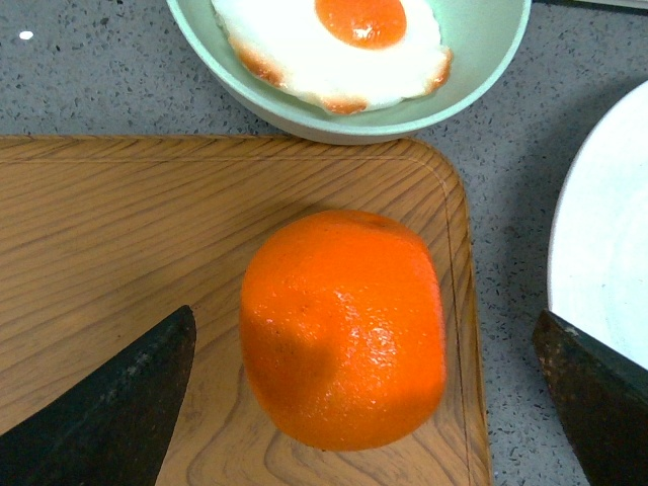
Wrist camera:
The wooden board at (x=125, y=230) sits on which side of the fingers, left or right? Reply in plain English.
Answer:
It's left for the wooden board.
remaining fingertip advance to the wooden board? A rough figure will do. Reply in plain English.
Answer:
Roughly 6 centimeters.
